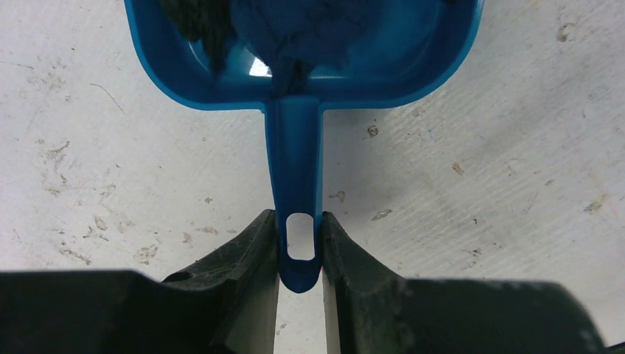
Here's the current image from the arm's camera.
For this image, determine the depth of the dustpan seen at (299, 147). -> 12.0cm
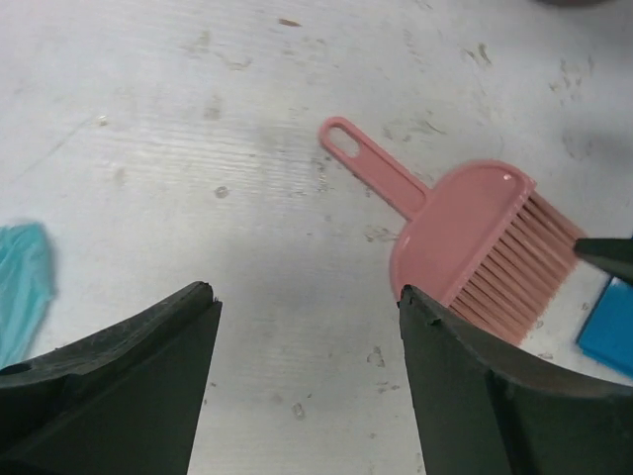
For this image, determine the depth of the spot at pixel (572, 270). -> 29.4cm
